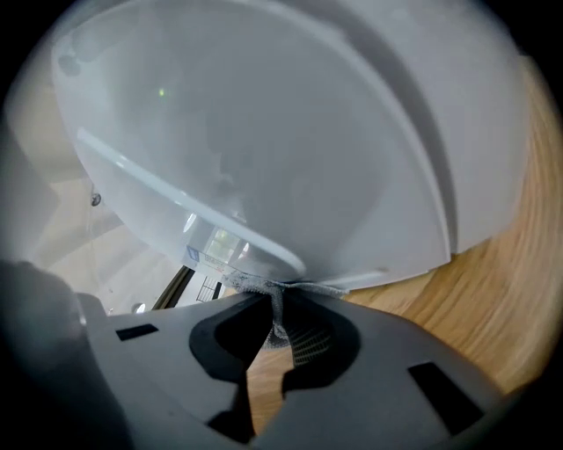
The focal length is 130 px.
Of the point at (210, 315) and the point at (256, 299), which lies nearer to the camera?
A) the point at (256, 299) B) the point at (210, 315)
B)
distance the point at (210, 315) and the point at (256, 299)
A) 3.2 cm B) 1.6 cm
A)
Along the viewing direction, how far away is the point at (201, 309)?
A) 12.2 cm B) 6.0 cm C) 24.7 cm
B)
